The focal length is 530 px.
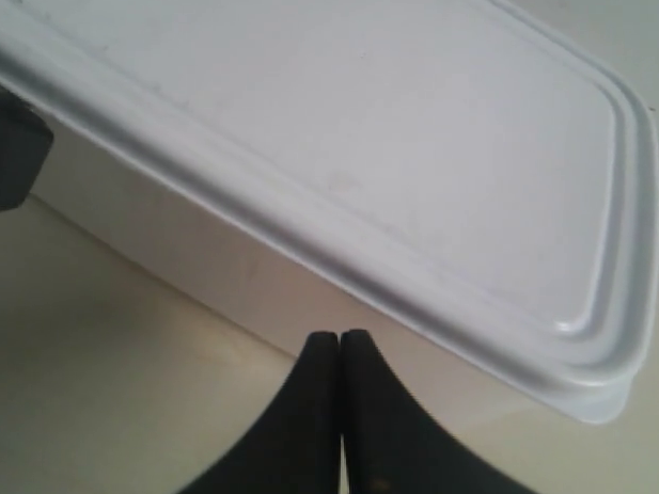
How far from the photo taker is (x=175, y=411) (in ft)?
0.523

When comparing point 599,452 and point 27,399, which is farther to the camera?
point 599,452

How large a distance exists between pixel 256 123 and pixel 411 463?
9.6 cm

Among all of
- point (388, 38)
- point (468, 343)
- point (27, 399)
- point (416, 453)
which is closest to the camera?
point (416, 453)

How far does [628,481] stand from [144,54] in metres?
0.216

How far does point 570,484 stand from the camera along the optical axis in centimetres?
18.8

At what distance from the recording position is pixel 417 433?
77 mm

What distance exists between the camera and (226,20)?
0.160 meters

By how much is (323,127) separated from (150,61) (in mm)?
49

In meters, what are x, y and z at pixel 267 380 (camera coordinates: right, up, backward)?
(-0.020, -0.043, -0.173)

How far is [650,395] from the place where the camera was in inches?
8.71

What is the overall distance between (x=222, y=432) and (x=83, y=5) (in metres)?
0.128

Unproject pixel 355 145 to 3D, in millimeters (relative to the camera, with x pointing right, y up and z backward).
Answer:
(7, 28, -146)

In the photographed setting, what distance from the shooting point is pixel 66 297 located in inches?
6.59

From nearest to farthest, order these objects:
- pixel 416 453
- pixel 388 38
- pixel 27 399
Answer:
pixel 416 453
pixel 27 399
pixel 388 38

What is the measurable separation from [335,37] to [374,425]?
13.6 cm

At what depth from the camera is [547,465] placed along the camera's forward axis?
18.9 centimetres

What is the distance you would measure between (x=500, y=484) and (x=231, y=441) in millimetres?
112

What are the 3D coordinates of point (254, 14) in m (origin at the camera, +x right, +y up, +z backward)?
(-0.024, 0.075, -0.167)

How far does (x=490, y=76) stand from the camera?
19.1 cm

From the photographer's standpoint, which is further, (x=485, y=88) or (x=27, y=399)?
(x=485, y=88)

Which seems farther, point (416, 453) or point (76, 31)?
point (76, 31)

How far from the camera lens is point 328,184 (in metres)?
0.133
